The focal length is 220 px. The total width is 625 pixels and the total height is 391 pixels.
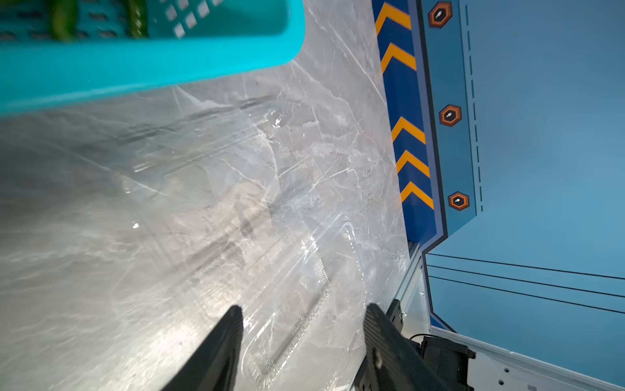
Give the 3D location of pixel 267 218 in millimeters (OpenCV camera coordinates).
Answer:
(-41, 26, 233)

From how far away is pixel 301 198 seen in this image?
274mm

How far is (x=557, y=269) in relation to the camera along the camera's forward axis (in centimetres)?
47.0

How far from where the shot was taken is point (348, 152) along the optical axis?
1.186 ft

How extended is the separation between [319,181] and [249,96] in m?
0.134

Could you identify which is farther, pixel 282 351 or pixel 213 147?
pixel 282 351

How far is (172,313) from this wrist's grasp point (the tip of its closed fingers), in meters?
0.127

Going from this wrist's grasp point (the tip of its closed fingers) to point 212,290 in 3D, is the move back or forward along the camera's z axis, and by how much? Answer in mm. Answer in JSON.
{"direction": "forward", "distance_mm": 92}

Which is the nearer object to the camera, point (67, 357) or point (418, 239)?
point (67, 357)

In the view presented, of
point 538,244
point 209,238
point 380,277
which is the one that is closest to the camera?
point 209,238

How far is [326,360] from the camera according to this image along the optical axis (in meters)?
0.301

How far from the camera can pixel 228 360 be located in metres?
0.065

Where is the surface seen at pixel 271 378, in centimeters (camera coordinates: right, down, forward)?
(-3.6, 18.4, 23.1)

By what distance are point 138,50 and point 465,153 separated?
606 mm

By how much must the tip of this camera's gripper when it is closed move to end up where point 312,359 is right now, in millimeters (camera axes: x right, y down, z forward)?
(8, 150, 185)

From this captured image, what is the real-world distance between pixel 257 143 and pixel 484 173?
0.528 metres

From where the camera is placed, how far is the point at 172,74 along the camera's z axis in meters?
0.074

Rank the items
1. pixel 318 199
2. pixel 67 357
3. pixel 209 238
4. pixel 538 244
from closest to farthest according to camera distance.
pixel 67 357, pixel 209 238, pixel 318 199, pixel 538 244

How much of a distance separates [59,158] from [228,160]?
104 mm

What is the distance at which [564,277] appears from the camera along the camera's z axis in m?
0.467

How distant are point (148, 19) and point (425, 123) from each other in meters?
0.556

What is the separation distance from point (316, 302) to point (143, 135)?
25.5cm

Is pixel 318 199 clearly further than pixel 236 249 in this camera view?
Yes

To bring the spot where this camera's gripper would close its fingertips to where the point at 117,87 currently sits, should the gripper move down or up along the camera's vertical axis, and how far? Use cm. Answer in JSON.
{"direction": "up", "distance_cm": 7.9}

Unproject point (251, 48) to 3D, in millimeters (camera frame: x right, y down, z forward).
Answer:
(-25, -62, 101)

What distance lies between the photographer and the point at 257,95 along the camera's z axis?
0.749 ft

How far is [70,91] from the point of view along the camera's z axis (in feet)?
0.188
